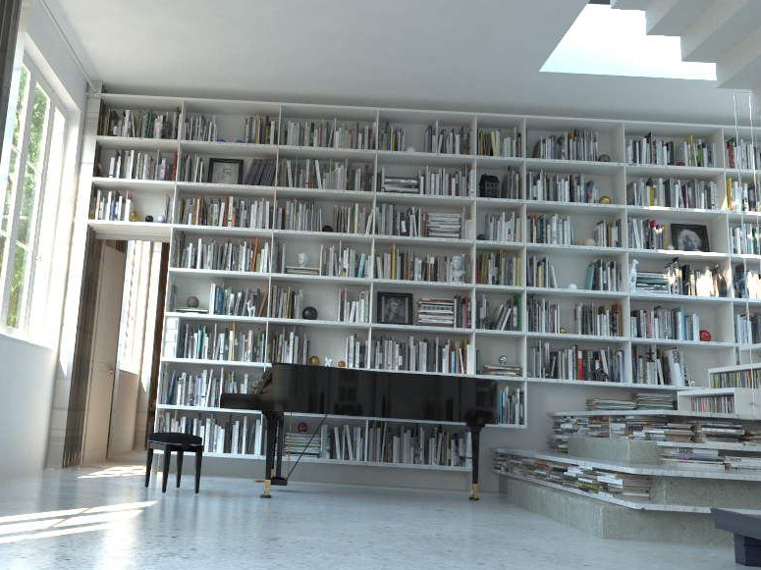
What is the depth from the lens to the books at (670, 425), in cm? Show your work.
Edge pixels: (650, 424), (691, 426)
Real span across the view ≈ 24.4 cm
Apparent span = √((691 − 650)² + (426 − 424)²) = 41 px
Focal length ≈ 870 px
Depth = focal length × real span ÷ apparent span = 870 × 24.4 ÷ 41 = 517.8 cm
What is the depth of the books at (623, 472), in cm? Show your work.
Edge pixels: (594, 470), (650, 476)
Real span across the view ≈ 29.4 cm
Apparent span = √((650 − 594)² + (476 − 470)²) = 56 px
Depth = focal length × real span ÷ apparent span = 870 × 29.4 ÷ 56 = 456.8 cm
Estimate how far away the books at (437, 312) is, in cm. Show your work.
Edge pixels: (417, 311), (452, 311)
Real span across the view ≈ 29.3 cm
Apparent span = 452 − 417 = 35 px
Depth = focal length × real span ÷ apparent span = 870 × 29.3 ÷ 35 = 728.3 cm
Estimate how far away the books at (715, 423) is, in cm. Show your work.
Edge pixels: (691, 423), (741, 423)
Real span across the view ≈ 29.0 cm
Apparent span = 741 − 691 = 50 px
Depth = focal length × real span ÷ apparent span = 870 × 29.0 ÷ 50 = 504.6 cm
